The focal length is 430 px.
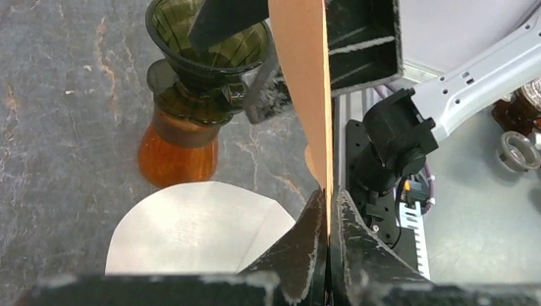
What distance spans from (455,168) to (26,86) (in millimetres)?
604

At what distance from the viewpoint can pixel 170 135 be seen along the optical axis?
17.25 inches

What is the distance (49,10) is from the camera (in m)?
0.613

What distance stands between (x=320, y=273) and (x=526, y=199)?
727 millimetres

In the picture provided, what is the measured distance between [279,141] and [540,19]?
13.91 inches

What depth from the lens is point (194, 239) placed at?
24.6cm

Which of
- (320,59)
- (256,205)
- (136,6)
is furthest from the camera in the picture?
(136,6)

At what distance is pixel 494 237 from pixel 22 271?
0.585 meters

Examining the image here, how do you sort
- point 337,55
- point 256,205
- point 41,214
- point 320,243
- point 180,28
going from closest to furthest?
point 320,243, point 337,55, point 256,205, point 180,28, point 41,214

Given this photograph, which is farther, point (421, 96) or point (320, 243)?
point (421, 96)

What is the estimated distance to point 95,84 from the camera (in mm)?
563

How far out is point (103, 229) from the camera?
460 millimetres

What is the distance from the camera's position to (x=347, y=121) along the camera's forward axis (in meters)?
0.655

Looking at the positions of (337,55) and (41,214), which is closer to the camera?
(337,55)

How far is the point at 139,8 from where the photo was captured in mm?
666

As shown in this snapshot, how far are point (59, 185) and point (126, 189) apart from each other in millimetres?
63

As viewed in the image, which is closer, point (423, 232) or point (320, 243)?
point (320, 243)

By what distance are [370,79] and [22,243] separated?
0.377 metres

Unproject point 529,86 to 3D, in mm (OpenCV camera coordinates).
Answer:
(462, -118, 693)

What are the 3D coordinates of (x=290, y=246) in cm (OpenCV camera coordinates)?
(0.5, 2.0, 9.2)

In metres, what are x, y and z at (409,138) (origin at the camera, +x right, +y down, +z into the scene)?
(0.158, -0.016, 0.463)

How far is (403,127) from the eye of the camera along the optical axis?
18.52 inches

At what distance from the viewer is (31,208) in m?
0.454
